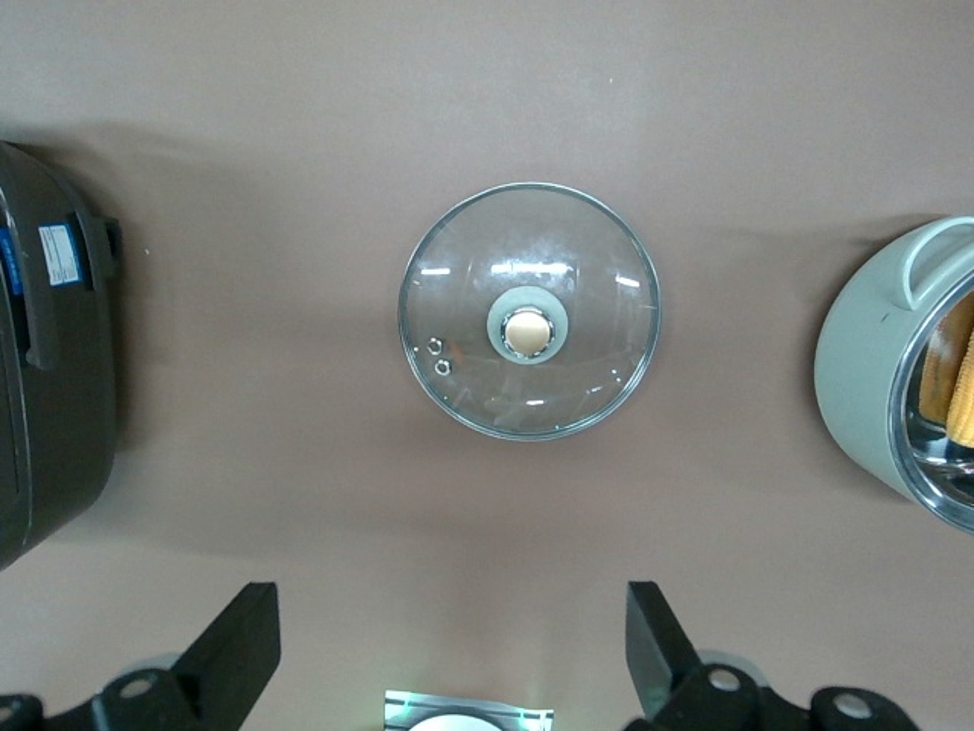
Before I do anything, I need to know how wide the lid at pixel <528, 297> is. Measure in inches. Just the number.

9.4

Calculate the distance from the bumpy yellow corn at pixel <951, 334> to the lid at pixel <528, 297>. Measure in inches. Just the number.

14.2

